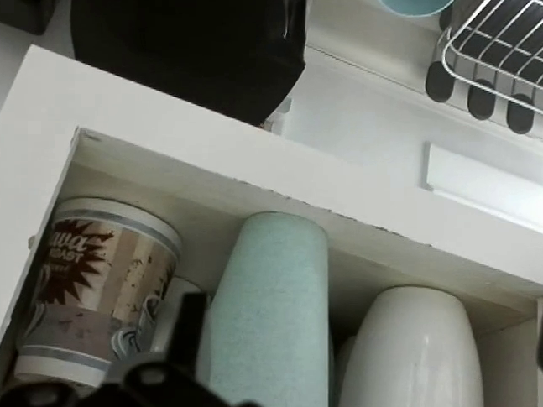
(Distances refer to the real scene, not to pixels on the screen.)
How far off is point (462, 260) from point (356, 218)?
7.6 cm

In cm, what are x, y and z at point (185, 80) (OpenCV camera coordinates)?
(-7.9, -11.3, 57.0)

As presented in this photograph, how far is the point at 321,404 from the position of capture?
1.026ft

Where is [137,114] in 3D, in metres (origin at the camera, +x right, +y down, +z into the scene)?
(-0.072, -0.048, 0.333)

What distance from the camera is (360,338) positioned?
1.412 ft

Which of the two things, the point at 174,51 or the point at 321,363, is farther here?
the point at 174,51

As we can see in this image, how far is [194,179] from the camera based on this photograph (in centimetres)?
34.7

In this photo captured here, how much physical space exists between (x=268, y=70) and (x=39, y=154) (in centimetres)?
28.9

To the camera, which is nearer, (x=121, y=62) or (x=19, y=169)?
(x=19, y=169)

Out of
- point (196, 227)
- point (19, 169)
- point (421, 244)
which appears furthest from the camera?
point (196, 227)

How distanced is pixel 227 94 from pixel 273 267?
27.6 centimetres

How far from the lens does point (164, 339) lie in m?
0.412

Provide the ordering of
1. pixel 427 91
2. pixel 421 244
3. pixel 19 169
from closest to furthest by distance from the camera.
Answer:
pixel 19 169, pixel 421 244, pixel 427 91

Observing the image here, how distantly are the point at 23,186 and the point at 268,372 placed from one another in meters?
0.150

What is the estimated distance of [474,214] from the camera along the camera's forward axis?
1.271 feet

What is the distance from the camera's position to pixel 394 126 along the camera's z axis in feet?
2.696

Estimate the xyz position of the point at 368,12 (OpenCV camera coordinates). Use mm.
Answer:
(128, -251, 830)

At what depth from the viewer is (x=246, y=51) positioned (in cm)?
53.8

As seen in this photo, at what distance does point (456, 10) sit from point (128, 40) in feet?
1.356

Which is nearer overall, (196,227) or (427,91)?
(196,227)

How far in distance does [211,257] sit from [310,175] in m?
0.121

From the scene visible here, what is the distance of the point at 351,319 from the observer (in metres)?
0.497

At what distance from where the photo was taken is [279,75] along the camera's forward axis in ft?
1.830
